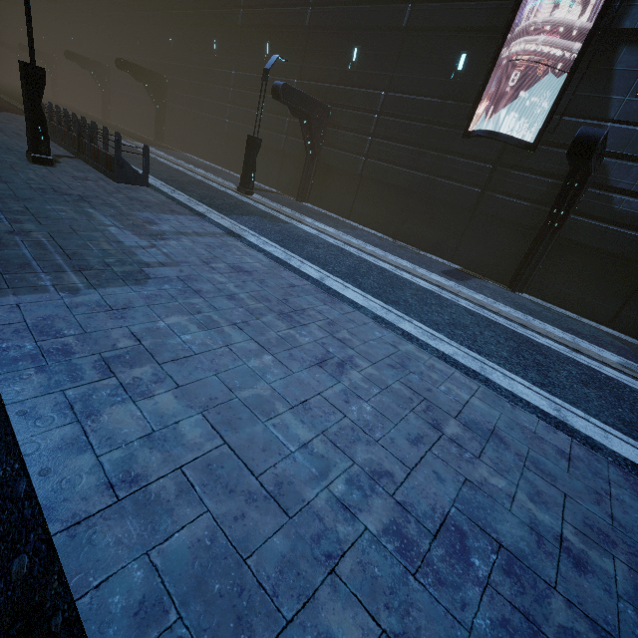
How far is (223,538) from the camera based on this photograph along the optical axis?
2.11m

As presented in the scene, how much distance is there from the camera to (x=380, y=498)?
2697 millimetres

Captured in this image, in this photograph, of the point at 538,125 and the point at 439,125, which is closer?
the point at 538,125

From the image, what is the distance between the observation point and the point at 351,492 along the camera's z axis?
8.77 feet

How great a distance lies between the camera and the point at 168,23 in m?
24.5

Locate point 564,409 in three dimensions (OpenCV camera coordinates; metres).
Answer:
(3.86, 1.42, 5.02)

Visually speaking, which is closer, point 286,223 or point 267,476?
point 267,476

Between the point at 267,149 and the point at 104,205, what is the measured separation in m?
15.2

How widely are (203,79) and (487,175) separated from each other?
21491mm

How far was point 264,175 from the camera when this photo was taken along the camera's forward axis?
20938 millimetres

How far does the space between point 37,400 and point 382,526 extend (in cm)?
297

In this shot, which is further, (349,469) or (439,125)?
(439,125)

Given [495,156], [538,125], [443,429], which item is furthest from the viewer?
[495,156]

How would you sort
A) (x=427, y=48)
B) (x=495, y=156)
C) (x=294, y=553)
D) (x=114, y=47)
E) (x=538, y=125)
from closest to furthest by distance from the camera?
(x=294, y=553) → (x=538, y=125) → (x=495, y=156) → (x=427, y=48) → (x=114, y=47)

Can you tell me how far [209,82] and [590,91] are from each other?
22657 millimetres

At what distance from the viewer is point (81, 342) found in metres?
3.37

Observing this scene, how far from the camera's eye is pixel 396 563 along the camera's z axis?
227 centimetres

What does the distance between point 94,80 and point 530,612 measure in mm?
45901

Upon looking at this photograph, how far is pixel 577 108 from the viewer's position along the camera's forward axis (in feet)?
35.6

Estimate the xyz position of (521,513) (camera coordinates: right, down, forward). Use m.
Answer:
(1.89, 1.81, 2.97)

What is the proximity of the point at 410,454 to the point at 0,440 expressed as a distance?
352 cm

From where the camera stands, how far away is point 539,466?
3.64 m

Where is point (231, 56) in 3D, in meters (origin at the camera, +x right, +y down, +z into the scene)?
(-5.75, -17.32, 21.03)
